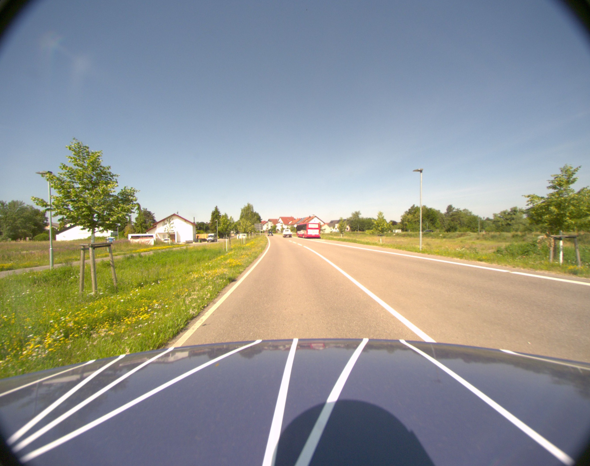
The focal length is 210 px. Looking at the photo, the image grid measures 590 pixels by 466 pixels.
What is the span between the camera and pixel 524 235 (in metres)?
44.0

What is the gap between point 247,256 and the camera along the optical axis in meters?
13.8

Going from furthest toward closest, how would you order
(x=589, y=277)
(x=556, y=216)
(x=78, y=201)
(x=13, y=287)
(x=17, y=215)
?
(x=17, y=215)
(x=13, y=287)
(x=556, y=216)
(x=589, y=277)
(x=78, y=201)

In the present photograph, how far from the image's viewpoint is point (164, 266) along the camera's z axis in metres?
14.2

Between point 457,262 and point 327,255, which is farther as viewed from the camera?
point 327,255

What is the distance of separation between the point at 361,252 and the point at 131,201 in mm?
12608

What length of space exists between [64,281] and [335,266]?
12053mm

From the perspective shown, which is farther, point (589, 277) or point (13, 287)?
point (13, 287)

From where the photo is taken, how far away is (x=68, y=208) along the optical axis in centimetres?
552

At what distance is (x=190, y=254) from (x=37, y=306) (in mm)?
14697

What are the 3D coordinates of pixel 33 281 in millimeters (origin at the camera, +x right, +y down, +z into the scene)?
(-10881, 1897, 8589)

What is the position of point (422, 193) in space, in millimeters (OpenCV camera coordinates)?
(7828, -2567, 12884)

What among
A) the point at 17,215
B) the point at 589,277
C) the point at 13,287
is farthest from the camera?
the point at 17,215

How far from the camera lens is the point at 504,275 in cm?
668

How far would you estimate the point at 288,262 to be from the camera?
36.7 feet

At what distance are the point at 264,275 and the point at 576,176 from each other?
12.2 metres

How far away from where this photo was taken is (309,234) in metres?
38.1

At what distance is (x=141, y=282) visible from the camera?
869 cm

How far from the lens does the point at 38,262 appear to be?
15.8 metres

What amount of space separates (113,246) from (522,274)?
127 feet

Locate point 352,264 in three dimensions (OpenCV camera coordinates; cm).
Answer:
(272, 142, 994)

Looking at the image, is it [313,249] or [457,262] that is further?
[313,249]

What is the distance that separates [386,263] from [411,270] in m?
1.64
